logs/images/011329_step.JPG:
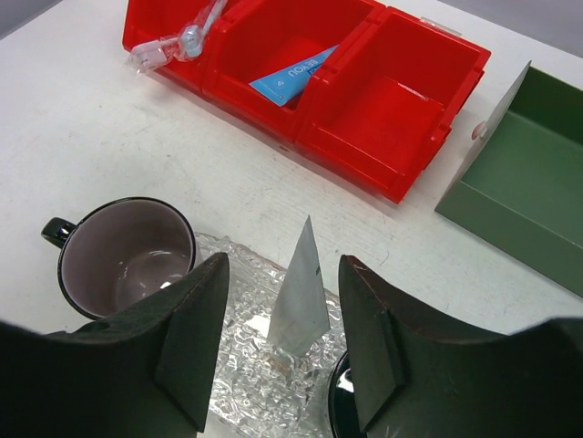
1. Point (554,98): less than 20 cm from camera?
Nope
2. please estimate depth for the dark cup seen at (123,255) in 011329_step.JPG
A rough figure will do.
30 cm
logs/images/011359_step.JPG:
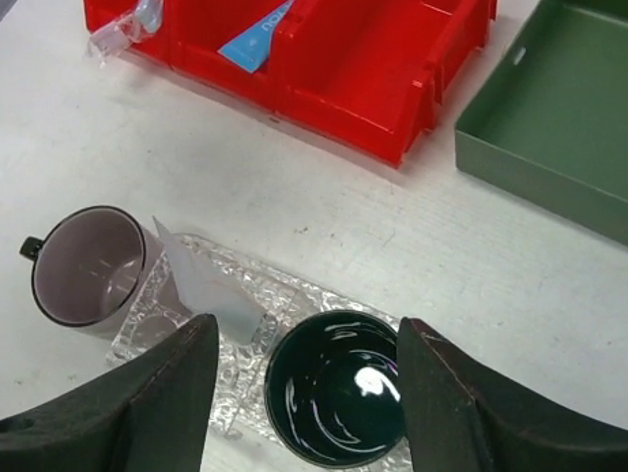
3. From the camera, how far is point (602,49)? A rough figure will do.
43 cm
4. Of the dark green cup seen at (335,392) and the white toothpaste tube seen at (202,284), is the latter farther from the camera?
Nope
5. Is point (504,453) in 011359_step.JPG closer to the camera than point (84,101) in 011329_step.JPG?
Yep
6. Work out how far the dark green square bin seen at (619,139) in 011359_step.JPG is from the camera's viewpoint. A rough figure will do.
40 cm
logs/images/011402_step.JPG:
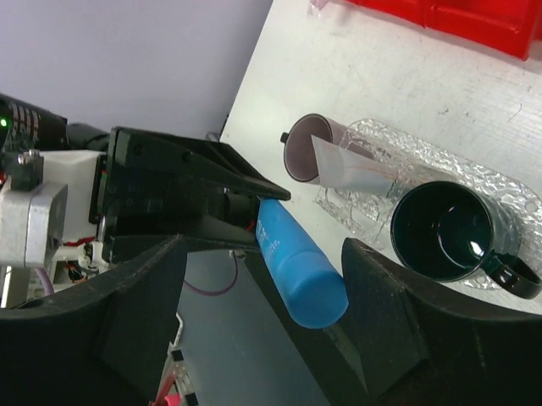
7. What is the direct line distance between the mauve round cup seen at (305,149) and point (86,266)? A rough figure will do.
135 cm
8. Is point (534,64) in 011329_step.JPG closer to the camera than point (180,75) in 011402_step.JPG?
Yep
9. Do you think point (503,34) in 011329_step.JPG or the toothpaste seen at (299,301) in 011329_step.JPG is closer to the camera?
The toothpaste seen at (299,301) in 011329_step.JPG
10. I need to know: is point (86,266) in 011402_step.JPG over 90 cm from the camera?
Yep
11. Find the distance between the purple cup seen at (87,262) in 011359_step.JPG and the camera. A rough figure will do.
42 cm
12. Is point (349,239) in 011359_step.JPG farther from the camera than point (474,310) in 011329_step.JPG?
Yep
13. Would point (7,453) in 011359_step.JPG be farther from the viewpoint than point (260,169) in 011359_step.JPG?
Nope
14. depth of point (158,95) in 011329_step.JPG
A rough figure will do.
42 cm
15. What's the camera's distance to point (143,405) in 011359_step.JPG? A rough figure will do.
8 cm
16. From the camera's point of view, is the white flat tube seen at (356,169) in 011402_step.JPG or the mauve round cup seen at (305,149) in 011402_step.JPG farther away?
The mauve round cup
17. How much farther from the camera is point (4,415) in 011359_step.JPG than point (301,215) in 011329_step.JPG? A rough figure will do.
9 cm
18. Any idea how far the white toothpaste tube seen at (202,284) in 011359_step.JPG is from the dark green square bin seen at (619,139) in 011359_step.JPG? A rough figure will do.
33 cm
